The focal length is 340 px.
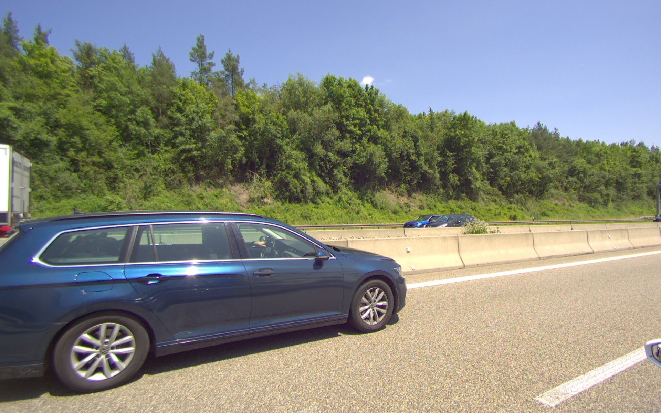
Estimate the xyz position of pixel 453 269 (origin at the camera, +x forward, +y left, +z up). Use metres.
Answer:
(8.20, -2.93, -1.42)

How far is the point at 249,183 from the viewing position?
34.4 meters

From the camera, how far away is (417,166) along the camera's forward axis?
49.0m

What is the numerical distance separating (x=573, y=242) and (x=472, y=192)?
144 ft

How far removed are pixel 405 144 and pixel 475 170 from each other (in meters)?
12.7

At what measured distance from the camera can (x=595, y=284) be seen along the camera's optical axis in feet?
22.6

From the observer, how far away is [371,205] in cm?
4059

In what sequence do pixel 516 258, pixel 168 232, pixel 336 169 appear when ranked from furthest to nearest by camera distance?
pixel 336 169 → pixel 516 258 → pixel 168 232

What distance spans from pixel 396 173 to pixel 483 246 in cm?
4413

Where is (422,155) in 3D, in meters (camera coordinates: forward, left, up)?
(49.30, -13.03, 7.54)

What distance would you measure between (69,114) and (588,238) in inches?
1364

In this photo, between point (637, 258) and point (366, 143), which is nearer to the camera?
point (637, 258)

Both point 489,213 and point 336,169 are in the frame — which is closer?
point 336,169

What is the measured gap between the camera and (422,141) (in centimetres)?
4889

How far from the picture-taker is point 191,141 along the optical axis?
32.2m

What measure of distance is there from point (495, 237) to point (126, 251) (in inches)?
367

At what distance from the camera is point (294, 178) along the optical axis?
119ft

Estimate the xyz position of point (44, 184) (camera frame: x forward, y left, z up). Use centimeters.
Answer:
(1325, 1126, 93)

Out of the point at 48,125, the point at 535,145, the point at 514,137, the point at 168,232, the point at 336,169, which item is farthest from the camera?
the point at 535,145

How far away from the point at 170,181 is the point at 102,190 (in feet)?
17.4

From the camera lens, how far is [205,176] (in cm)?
3485

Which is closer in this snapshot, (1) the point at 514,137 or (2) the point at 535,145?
(1) the point at 514,137

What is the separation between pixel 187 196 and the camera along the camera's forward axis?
30.6 metres
